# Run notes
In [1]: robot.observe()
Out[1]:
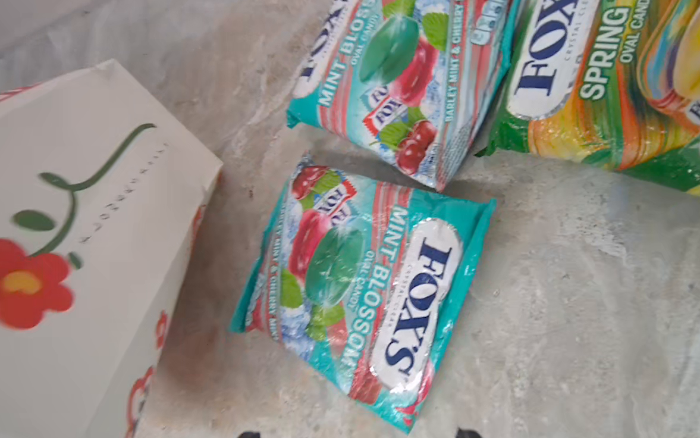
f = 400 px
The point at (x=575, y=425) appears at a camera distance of 20.5 centimetres.
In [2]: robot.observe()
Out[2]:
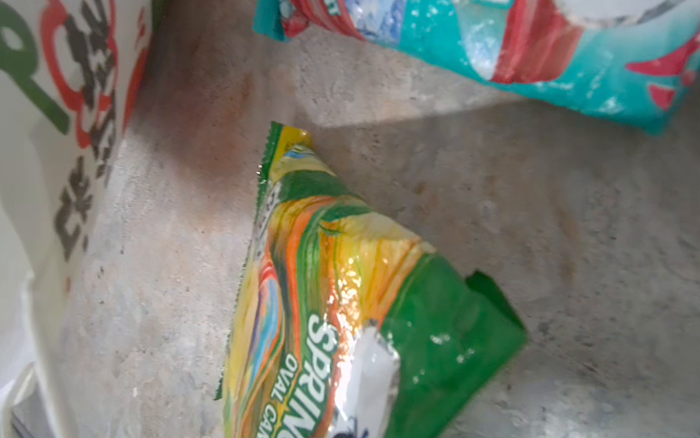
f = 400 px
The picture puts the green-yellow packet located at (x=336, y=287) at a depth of 10.5 centimetres.
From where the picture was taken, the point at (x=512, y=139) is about 12.6 centimetres away.
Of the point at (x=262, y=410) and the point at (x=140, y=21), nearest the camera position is the point at (x=262, y=410).
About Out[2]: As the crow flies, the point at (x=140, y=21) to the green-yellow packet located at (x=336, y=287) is 12.9 centimetres.
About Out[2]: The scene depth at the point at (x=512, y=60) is 10.5 centimetres.
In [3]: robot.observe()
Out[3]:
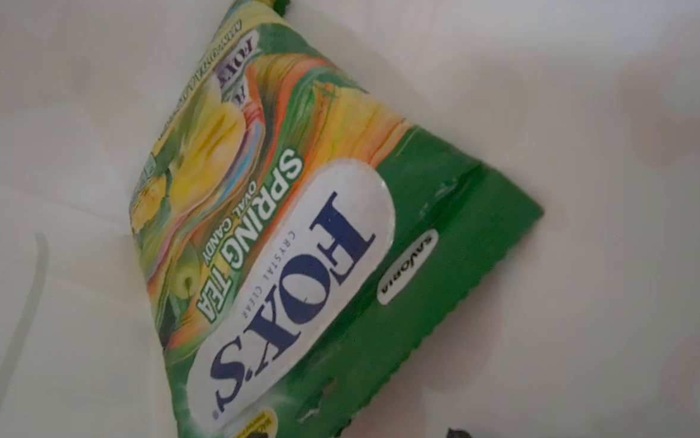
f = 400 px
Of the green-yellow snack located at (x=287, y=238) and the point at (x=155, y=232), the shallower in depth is the green-yellow snack located at (x=287, y=238).
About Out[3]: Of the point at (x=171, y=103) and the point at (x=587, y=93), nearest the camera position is the point at (x=587, y=93).
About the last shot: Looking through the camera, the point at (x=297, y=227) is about 12.4 centimetres away.
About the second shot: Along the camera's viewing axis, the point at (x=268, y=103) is 20.1 centimetres out.
